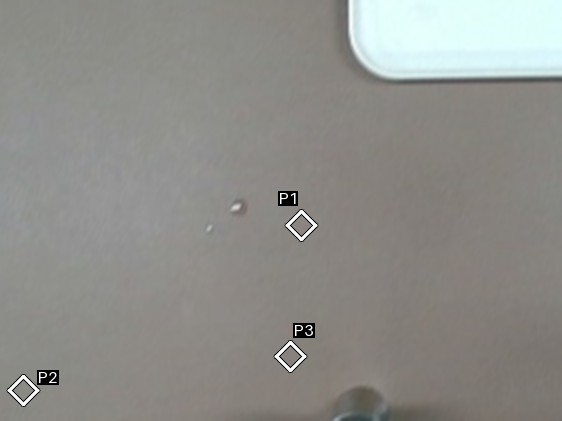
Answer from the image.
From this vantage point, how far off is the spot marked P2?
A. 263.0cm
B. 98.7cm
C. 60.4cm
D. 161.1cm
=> C. 60.4cm
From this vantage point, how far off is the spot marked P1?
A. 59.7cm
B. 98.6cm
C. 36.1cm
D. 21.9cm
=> A. 59.7cm
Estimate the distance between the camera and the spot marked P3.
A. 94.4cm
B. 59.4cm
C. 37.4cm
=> B. 59.4cm
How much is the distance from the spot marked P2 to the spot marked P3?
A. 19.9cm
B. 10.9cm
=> A. 19.9cm
